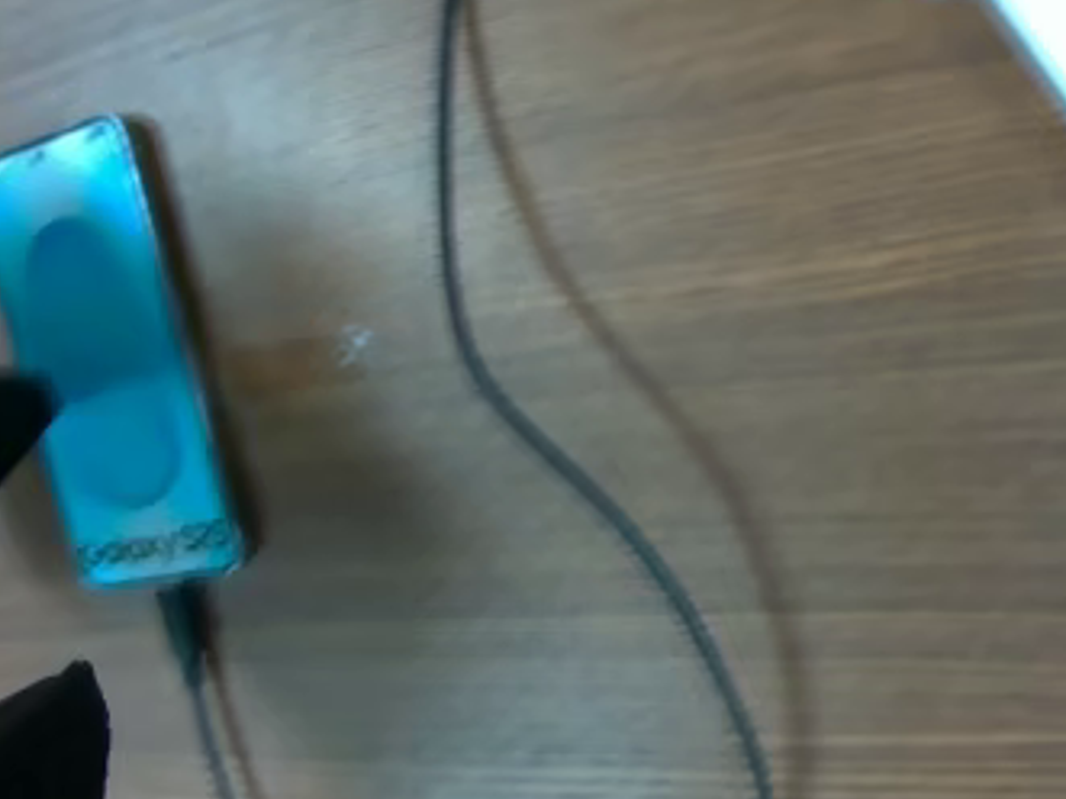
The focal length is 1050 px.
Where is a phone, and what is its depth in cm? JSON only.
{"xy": [62, 204], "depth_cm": 32.4}
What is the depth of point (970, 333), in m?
0.254
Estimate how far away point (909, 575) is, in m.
0.268
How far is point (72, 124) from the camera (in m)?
0.328
